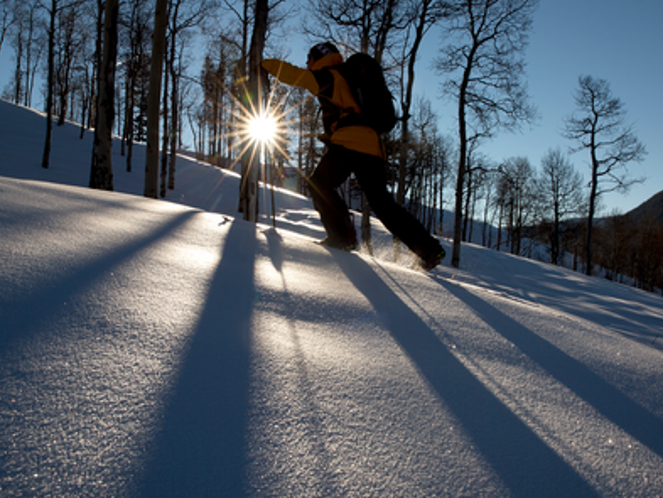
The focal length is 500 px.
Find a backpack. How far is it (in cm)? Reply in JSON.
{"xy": [368, 95], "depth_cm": 333.4}
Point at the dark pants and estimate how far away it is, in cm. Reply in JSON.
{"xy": [371, 191], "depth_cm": 345.0}
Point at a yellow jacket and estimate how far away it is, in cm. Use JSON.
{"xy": [329, 102], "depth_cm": 337.5}
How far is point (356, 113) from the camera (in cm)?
336.4
